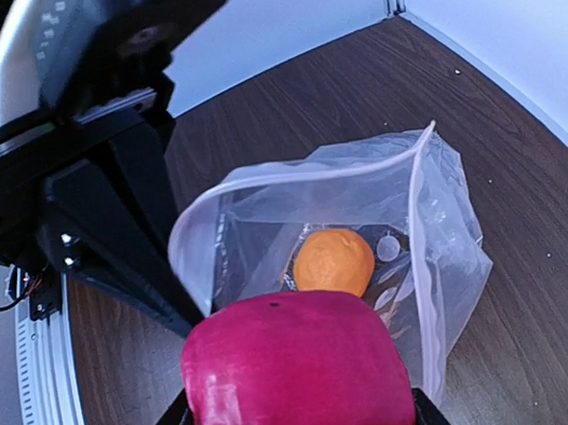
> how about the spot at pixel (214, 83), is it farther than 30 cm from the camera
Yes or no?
Yes
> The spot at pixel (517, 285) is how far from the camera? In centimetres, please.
31 cm
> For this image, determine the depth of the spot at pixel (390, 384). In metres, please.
0.07 m
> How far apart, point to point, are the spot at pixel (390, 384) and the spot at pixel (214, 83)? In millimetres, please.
630 mm
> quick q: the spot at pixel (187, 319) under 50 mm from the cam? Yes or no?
No
